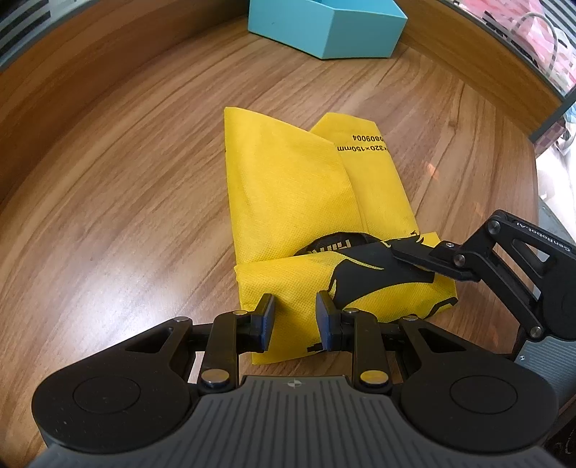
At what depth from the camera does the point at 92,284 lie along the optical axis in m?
0.18

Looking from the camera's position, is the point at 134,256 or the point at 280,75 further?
the point at 280,75

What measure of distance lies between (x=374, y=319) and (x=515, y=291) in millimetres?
90

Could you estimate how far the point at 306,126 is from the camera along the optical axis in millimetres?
272

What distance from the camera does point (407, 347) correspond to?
81 millimetres

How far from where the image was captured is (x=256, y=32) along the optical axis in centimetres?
33.8

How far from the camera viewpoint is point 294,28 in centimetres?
30.4

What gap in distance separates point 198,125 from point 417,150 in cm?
25.1

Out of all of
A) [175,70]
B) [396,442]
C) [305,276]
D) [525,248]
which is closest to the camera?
[396,442]

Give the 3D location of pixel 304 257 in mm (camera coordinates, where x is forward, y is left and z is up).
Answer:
(167, -5, -14)

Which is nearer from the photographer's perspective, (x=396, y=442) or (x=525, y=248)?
(x=396, y=442)

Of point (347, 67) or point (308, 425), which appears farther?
point (347, 67)

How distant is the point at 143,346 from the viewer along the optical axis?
7.1 centimetres

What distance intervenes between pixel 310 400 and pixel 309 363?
144mm

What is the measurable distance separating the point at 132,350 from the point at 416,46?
623 mm

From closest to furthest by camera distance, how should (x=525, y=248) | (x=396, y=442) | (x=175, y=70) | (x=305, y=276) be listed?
1. (x=396, y=442)
2. (x=525, y=248)
3. (x=305, y=276)
4. (x=175, y=70)

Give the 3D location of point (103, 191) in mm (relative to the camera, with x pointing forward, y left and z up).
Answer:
(211, 189, 43)

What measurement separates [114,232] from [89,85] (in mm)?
221

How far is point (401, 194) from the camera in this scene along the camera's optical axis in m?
0.24

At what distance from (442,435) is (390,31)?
46.6 centimetres

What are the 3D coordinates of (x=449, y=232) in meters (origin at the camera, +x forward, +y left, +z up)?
(0.251, -0.162, 0.003)

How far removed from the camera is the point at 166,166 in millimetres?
230

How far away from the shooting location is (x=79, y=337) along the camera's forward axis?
159 millimetres
